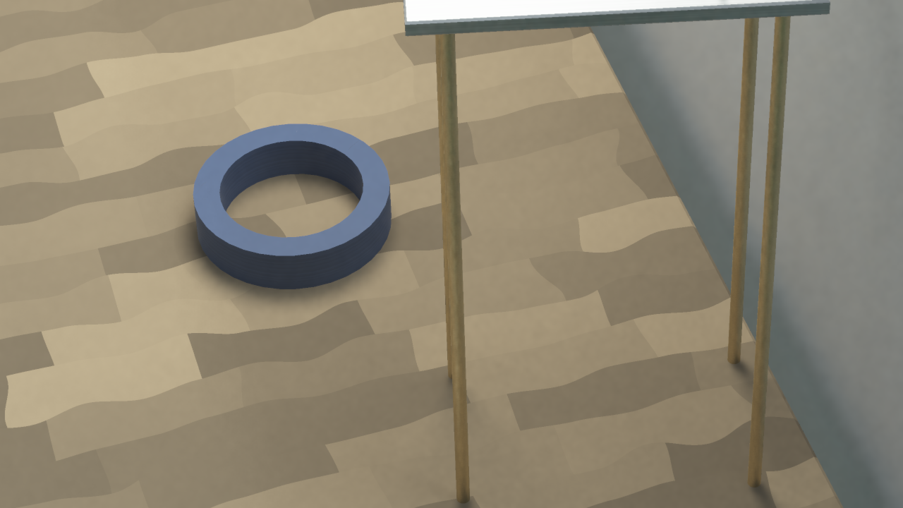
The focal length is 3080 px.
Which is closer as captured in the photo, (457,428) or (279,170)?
(457,428)

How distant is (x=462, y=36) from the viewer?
5.740 ft

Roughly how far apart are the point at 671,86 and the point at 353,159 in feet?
0.632

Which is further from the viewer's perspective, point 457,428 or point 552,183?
point 552,183

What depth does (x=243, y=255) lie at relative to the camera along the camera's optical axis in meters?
1.593

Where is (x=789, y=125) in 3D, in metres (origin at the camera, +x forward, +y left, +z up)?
(1.518, -0.167, 0.063)

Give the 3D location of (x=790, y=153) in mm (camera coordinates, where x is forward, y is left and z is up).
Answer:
(1526, -168, 50)

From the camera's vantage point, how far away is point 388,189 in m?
1.621

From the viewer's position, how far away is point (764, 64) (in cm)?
153.6

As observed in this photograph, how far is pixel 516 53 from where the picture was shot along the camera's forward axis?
1.737 meters

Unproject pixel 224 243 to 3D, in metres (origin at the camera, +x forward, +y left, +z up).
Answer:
(1.597, 0.118, 0.005)

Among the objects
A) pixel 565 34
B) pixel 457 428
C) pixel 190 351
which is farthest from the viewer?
pixel 565 34

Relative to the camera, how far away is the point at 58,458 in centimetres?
152.0

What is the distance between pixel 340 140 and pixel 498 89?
0.367ft

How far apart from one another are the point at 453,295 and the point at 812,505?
8.66 inches

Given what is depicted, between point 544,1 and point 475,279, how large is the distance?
0.344m

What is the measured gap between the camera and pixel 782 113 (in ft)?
4.365

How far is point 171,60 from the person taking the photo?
1741 millimetres

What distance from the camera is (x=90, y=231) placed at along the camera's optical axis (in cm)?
163.9

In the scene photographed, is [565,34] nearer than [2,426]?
No

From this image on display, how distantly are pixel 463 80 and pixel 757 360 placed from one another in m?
0.349

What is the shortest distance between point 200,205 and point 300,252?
0.066 m

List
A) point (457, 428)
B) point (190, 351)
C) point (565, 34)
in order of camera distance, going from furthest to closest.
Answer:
point (565, 34) > point (190, 351) > point (457, 428)
